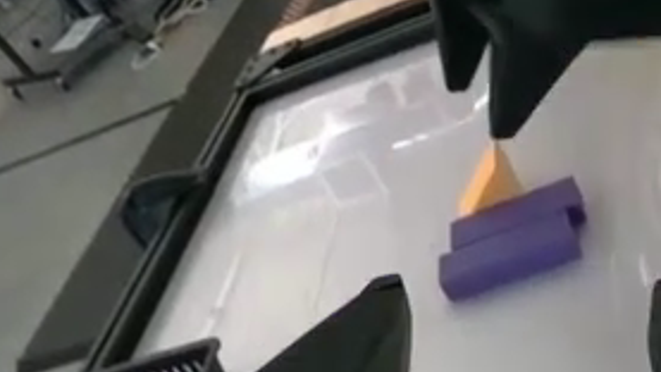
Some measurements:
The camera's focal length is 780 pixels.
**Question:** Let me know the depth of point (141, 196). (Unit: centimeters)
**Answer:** ~66.9 centimetres.

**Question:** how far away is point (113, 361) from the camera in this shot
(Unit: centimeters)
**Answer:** ~52.6 centimetres.

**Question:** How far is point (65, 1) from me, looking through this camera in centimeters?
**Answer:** ~487.2 centimetres.

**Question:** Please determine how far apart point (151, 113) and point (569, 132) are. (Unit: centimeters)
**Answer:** ~335.3 centimetres.

